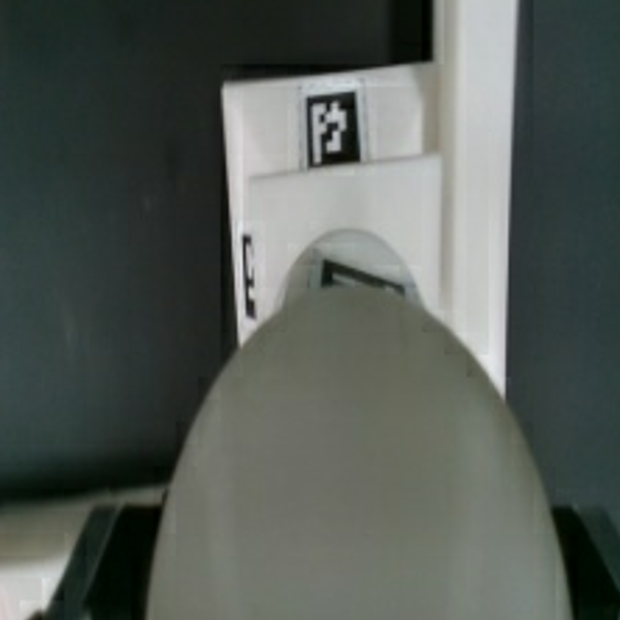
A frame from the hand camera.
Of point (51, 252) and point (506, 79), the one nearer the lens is point (506, 79).
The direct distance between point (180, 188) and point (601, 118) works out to 18.0 cm.
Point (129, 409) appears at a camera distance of 20.2 cm.
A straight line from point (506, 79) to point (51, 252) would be 18.6 cm long.
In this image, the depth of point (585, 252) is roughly 19.6 cm.
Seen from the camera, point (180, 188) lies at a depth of 18.7 cm.
